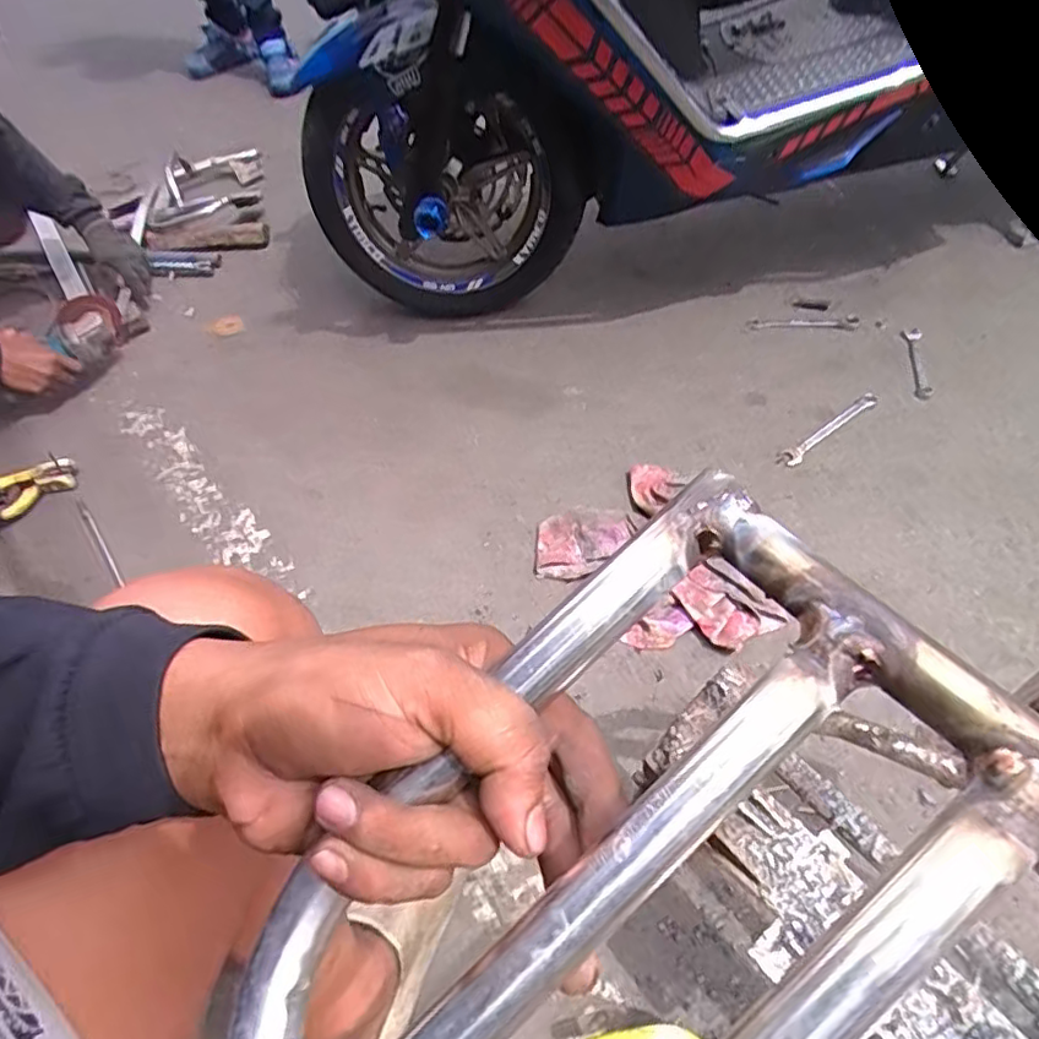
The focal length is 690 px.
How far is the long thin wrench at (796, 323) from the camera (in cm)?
120.8
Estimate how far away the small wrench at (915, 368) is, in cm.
112.7
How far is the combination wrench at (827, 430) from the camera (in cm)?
104.9
